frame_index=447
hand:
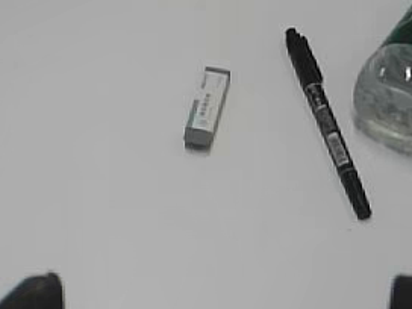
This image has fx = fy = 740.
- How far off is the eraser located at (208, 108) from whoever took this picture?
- 17.0in.
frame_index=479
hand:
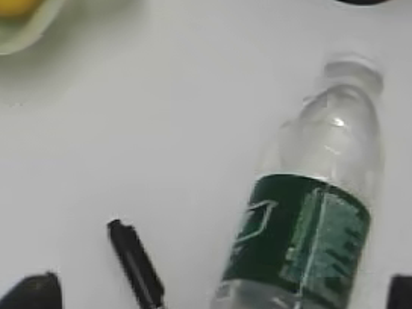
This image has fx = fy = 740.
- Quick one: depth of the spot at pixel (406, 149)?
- 16.3in.
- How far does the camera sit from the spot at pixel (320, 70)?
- 17.1in.
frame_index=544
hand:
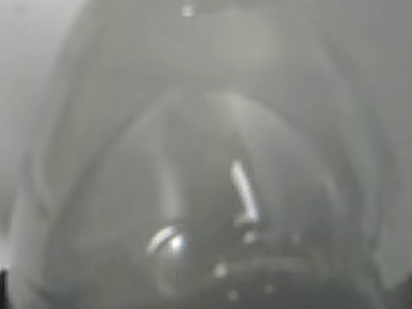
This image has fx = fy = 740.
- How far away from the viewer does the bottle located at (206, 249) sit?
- 5.2in.
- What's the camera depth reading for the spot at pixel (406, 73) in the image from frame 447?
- 15.6in.
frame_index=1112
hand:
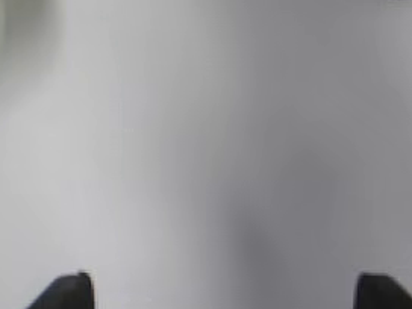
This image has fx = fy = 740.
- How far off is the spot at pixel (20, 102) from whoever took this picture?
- 11.0in.
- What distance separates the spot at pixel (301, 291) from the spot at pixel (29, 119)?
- 4.8in.
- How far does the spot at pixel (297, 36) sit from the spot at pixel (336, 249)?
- 3.2in.
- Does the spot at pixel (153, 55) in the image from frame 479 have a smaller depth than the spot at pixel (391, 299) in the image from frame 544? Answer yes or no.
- No.
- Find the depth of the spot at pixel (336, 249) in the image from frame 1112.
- 11.3in.
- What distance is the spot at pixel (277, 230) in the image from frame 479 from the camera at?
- 13.1in.
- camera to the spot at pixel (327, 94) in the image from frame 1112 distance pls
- 11.1in.
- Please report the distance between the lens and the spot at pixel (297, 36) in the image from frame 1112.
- 11.0in.
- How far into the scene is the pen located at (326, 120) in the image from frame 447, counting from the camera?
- 16.9in.
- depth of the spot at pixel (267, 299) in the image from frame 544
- 5.2in.
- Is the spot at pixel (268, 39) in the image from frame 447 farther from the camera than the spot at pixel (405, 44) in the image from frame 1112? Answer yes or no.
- Yes.
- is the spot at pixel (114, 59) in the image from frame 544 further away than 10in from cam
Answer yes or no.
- No.
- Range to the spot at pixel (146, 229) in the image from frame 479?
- 15.1in.
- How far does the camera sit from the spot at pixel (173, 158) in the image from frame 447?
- 16.6in.
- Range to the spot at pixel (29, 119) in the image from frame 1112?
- 11.0in.
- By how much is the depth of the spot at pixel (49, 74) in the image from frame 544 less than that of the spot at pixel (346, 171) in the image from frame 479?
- 8.3in.
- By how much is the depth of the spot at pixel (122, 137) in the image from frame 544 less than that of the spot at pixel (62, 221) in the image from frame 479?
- 9.9in.
